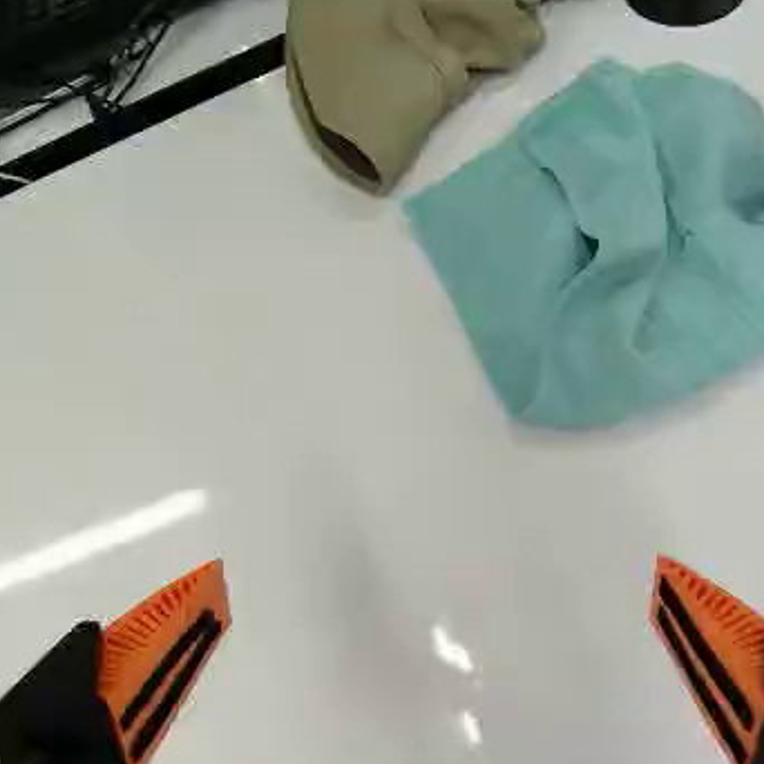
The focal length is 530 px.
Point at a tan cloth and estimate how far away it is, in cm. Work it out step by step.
Position in the image: (389, 43)
Edges: (287, 45), (539, 45)
Apparent span = 539 - 287 = 252 px
True span ≈ 19.9 cm
Depth = focal length · true span / apparent span = 530 · 19.9 / 252 = 41.9 cm
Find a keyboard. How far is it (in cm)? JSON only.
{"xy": [45, 23], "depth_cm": 43.5}
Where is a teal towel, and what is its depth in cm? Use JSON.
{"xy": [626, 251], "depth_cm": 29.2}
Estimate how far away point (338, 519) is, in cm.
32.1
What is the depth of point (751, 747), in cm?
12.0
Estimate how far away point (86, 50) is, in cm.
44.5
